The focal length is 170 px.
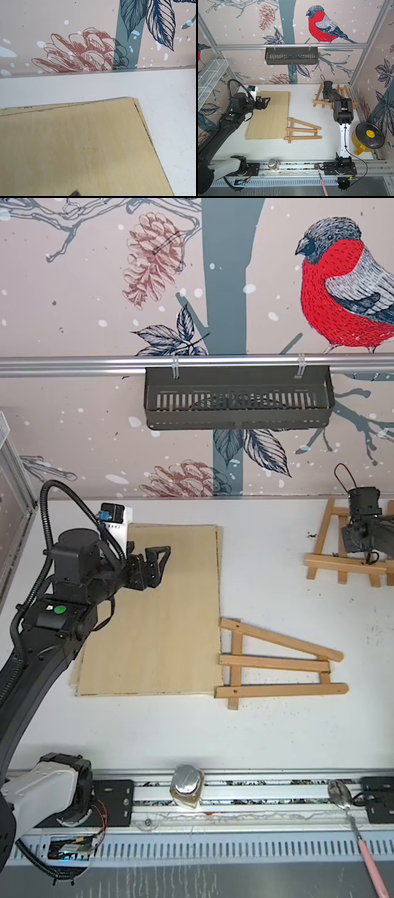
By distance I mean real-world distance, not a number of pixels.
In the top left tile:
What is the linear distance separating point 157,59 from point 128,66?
0.379ft

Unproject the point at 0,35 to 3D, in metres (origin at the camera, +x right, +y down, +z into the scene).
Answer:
(-0.203, -0.129, 0.462)

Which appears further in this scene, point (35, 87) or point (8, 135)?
point (35, 87)

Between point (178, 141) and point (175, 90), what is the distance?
18.0 centimetres

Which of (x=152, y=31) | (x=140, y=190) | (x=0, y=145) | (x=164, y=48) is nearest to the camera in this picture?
(x=140, y=190)

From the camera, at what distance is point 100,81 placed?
508 millimetres

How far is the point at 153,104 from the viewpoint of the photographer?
18.32 inches

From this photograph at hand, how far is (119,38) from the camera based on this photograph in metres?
0.510

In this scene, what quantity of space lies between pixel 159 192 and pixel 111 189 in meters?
0.091

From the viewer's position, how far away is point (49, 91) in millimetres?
474

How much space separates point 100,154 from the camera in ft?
1.134

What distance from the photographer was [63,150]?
35.3cm

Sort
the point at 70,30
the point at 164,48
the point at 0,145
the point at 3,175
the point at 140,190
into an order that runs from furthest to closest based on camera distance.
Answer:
the point at 164,48, the point at 70,30, the point at 0,145, the point at 3,175, the point at 140,190

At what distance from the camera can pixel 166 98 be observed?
0.481 m

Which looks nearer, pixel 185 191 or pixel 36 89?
pixel 185 191

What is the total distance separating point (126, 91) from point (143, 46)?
16.5 cm

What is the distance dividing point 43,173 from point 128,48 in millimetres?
391

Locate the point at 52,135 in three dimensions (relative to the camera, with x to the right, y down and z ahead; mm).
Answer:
(-83, 70, 372)

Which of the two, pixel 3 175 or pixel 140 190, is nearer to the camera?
pixel 140 190

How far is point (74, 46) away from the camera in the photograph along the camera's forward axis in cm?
50.7

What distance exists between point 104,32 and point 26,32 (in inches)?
7.14

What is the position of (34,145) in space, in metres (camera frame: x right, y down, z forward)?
(-0.109, 0.082, 0.359)

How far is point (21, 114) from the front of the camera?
1.317 ft
